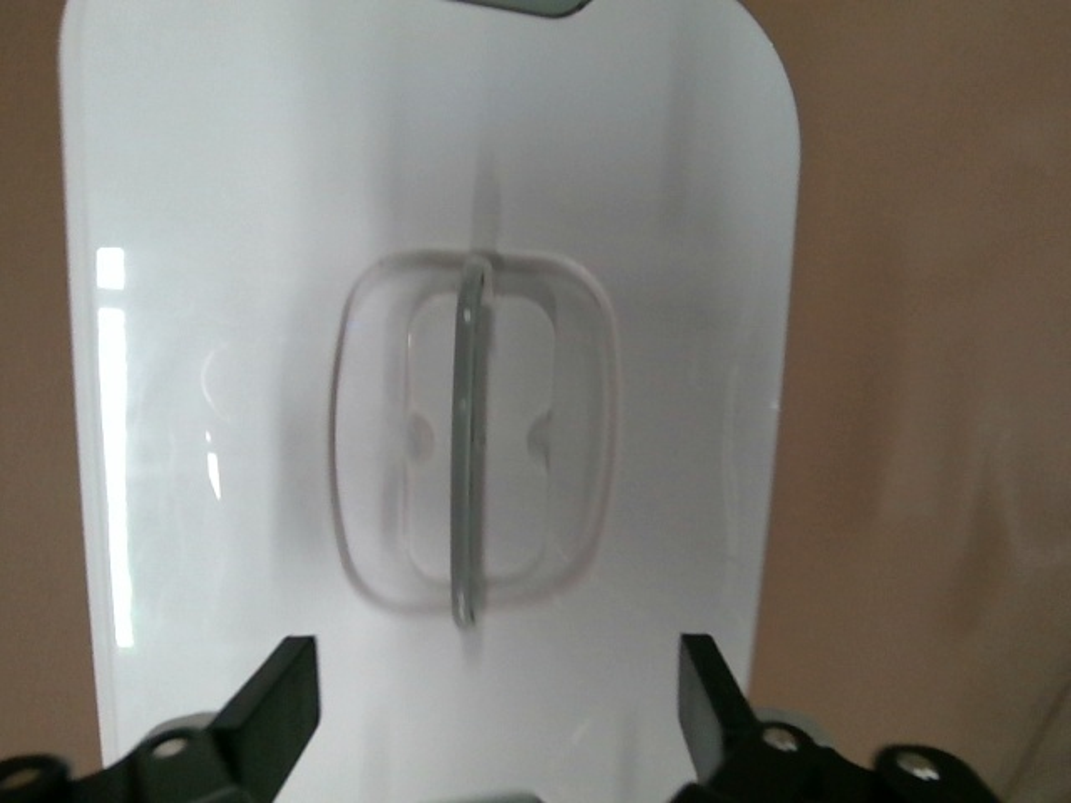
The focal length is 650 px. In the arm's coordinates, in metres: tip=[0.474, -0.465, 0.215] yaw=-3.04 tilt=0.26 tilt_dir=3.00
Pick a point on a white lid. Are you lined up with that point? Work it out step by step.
White lid: at (201, 253)
Spot straight below the gripper: (460, 551)
Gap right in the image ≈ -0.076 m
Gap up in the image ≈ 0.106 m
Image right, in the arm's axes = (cos(yaw), sin(yaw)) = (cos(-3.04), sin(-3.04)) = (-0.995, -0.101)
Image up, in the arm's axes = (-sin(yaw), cos(yaw)) = (0.101, -0.995)
Move = gap right × image right + gap up × image up = -0.076 × (-0.995, -0.101) + 0.106 × (0.101, -0.995) = (0.086, -0.098) m
Goal = tip + move = (0.474, -0.465) + (0.086, -0.098) = (0.560, -0.563) m
Distance to move = √(0.086² + (-0.098)²) = 0.130 m
Lined up (within 0.02 m)? 0.130 ≥ 0.02, so no
